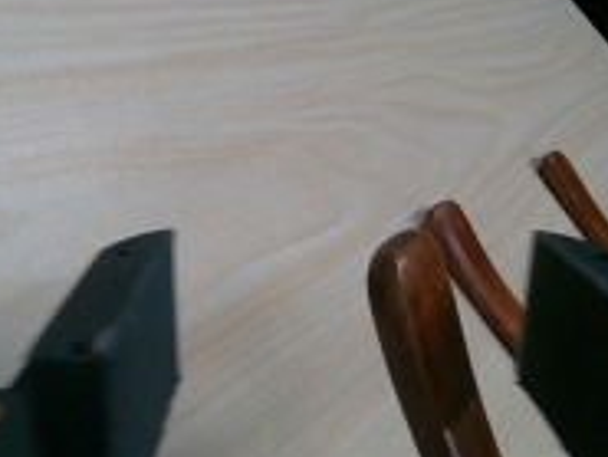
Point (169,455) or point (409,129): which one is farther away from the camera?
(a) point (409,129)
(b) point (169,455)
a
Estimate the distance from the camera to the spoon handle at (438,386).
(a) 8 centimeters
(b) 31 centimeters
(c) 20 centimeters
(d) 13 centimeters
a
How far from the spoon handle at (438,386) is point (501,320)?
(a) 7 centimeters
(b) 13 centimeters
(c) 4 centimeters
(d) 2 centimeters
b
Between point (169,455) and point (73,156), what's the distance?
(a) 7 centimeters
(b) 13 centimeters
a
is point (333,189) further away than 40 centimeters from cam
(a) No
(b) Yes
a
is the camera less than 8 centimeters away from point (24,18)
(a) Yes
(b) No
b
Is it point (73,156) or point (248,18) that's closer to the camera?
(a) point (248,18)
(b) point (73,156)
b
